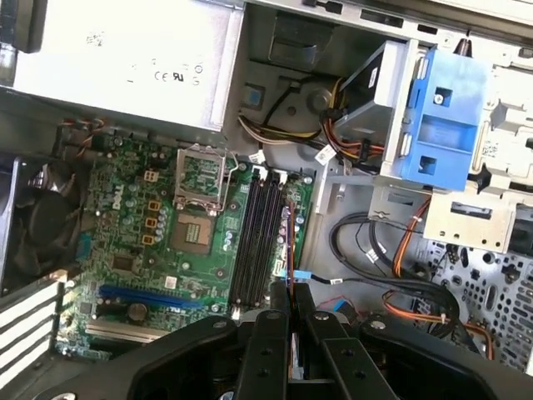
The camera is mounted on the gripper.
Edge to edge, the blue drive cage spans four centimetres.
The longest visible dimension of the blue drive cage is eight centimetres.
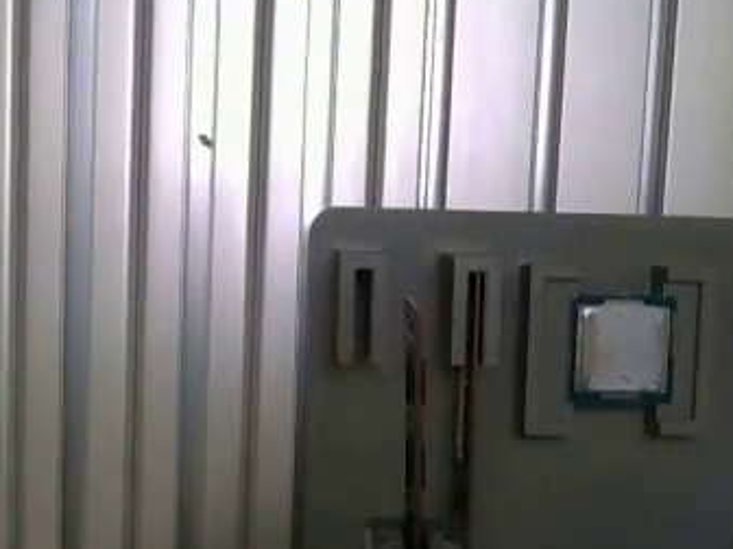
Edge to edge, the square silver processor chip spans three centimetres.
